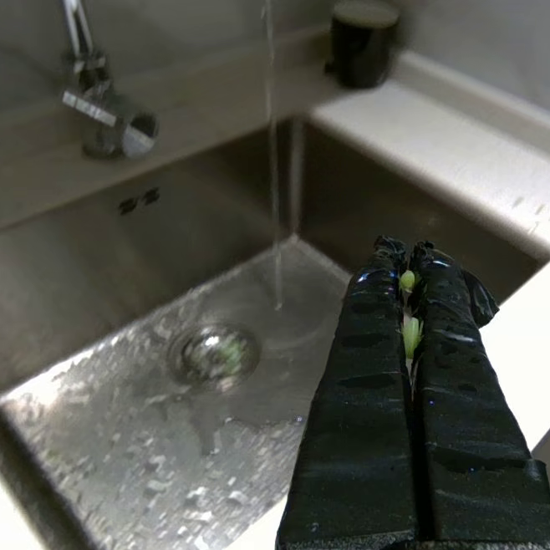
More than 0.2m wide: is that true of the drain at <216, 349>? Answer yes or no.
No.
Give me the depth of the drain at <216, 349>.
Approximately 721mm.
